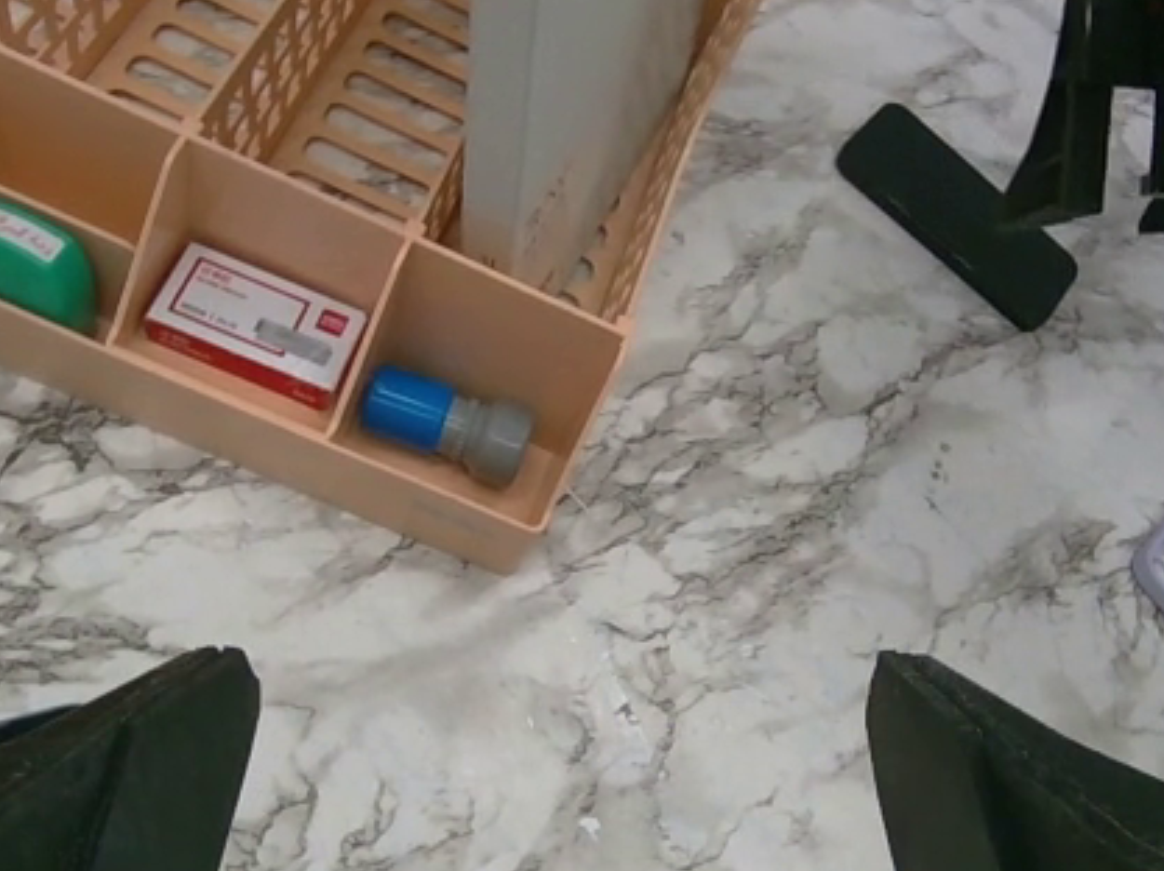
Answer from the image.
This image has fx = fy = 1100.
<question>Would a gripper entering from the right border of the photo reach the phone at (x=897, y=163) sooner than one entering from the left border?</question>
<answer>yes</answer>
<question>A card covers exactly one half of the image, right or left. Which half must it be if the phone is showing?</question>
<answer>left</answer>
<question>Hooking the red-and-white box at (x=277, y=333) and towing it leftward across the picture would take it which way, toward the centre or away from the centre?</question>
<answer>away from the centre</answer>
